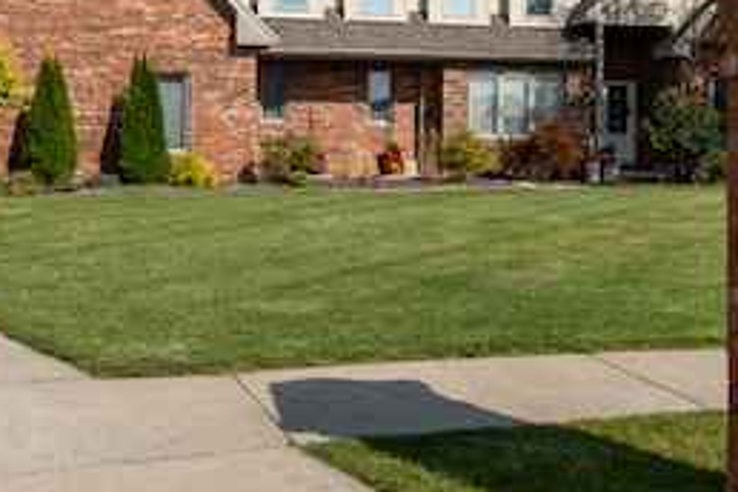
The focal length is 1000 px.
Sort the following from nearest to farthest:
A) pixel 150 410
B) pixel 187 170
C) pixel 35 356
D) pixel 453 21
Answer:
pixel 150 410, pixel 35 356, pixel 187 170, pixel 453 21

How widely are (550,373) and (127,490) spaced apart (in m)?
2.96

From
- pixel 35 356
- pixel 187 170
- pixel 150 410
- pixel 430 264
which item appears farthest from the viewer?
pixel 187 170

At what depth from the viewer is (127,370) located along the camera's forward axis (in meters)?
5.93

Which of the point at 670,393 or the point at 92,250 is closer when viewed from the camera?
the point at 670,393

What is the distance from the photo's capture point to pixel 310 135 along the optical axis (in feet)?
71.1

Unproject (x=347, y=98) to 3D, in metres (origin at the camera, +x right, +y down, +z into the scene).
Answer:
(-0.51, -3.34, 22.42)

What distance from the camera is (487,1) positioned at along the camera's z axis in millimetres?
23725

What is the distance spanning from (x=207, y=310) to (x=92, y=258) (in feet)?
9.71

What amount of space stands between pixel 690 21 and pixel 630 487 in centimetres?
2071

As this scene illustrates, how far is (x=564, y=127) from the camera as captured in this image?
22.6 m

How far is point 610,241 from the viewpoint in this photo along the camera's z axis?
11.4m

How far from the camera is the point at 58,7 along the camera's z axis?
19.1 meters

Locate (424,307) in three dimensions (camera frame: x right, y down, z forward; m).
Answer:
(0.42, 0.47, 7.91)

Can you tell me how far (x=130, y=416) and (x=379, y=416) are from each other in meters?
1.27

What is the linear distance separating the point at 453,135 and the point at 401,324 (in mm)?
15316

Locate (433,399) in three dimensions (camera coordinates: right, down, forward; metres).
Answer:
(0.34, 0.82, 5.58)

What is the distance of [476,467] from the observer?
4458 millimetres

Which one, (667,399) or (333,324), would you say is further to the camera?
(333,324)

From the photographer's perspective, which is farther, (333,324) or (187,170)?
(187,170)

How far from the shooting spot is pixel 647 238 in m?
11.6

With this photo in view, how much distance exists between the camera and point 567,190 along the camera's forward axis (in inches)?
770

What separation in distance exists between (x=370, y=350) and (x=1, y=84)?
506 inches
